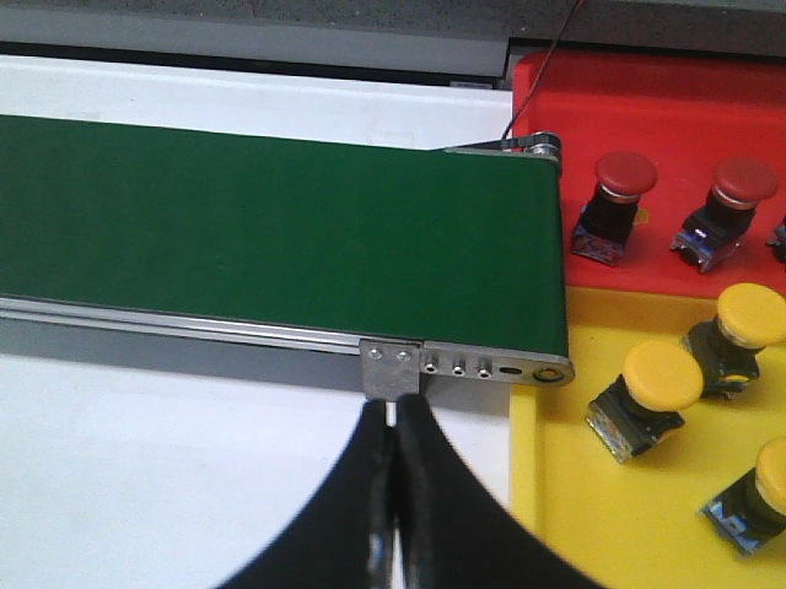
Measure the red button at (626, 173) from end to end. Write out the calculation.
Real span ≈ 3.6 cm
Endpoints: (596, 173), (656, 173)
Span in pixels = 656 - 596 = 60 px
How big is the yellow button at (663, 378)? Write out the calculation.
Real span ≈ 3.5 cm
Endpoints: (649, 341), (676, 410)
Span in pixels = √((676 - 649)² + (410 - 341)²) = 74 px
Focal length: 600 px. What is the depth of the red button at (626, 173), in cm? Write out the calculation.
Depth = focal length · real span / span in pixels = 600 · 3.6 / 60 = 36.0 cm
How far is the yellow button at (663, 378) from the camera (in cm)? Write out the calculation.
Depth = focal length · real span / span in pixels = 600 · 3.5 / 74 = 28.4 cm
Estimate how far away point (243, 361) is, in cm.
39.2
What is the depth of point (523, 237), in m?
0.358
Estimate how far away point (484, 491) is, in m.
0.081
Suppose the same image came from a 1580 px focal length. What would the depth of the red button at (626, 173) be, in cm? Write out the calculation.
Depth = focal length · real span / span in pixels = 1580 · 3.6 / 60 = 94.8 cm
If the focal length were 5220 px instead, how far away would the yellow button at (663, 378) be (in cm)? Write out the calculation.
Depth = focal length · real span / span in pixels = 5220 · 3.5 / 74 = 246.9 cm
